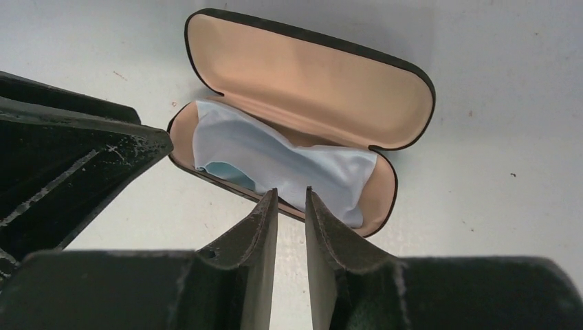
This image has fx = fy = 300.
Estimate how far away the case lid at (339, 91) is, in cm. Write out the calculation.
Physical size ≈ 16.0 cm
Endpoints: (186, 44), (429, 119)
Size in the image = √((429 - 186)² + (119 - 44)²) = 254 px
Depth = focal length × physical size / size in the image = 300 × 16.0 / 254 = 18.9 cm
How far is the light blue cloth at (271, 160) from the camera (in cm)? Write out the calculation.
Physical size ≈ 12.0 cm
Endpoints: (193, 135), (362, 189)
Size in the image = √((362 - 193)² + (189 - 135)²) = 177 px
Depth = focal length × physical size / size in the image = 300 × 12.0 / 177 = 20.3 cm
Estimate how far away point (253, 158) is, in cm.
19.5
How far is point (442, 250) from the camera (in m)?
0.203
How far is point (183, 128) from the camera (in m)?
0.213
